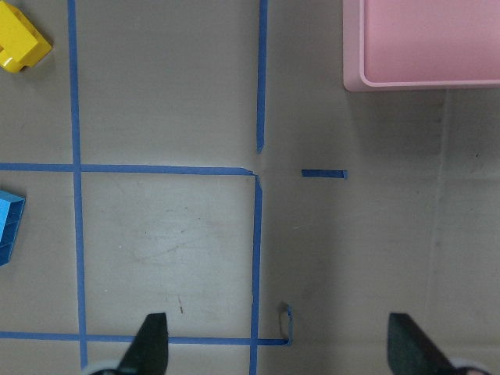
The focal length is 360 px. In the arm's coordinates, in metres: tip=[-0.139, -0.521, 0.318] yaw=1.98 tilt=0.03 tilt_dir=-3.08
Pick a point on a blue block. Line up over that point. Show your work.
Blue block: pixel (11, 203)
Spot straight below the gripper: (260, 211)
Error right in the image: about -0.314 m
Error up in the image: about 0.021 m
Image right, in the arm's axes = (cos(yaw), sin(yaw)) = (cos(1.98), sin(1.98)) = (-0.398, 0.917)
Image up, in the arm's axes = (-sin(yaw), cos(yaw)) = (-0.917, -0.398)
Move = error right * image right + error up * image up = -0.314 * (-0.398, 0.917) + 0.021 * (-0.917, -0.398) = (0.106, -0.296) m
Target = tip + move = (-0.139, -0.521) + (0.106, -0.296) = (-0.033, -0.817) m
Distance to move = sqrt(0.106^2 + (-0.296)^2) = 0.314 m
Lined up before the move (within 0.02 m)? 0.314 >= 0.02, so no
